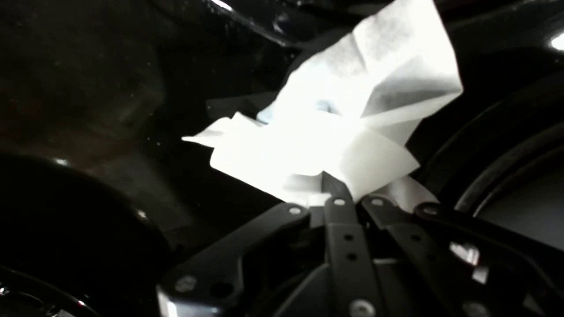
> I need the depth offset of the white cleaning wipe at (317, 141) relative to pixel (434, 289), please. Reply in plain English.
The extra depth of the white cleaning wipe at (317, 141) over pixel (434, 289) is 2.8 inches.
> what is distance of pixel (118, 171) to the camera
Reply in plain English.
In camera coordinates, pixel (118, 171) has a depth of 7.1 inches.
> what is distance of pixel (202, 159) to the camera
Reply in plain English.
Relative to the camera, pixel (202, 159) sits at a depth of 6.8 inches.
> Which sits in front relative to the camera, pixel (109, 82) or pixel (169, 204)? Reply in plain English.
Of pixel (109, 82) and pixel (169, 204), the camera is closer to pixel (109, 82).
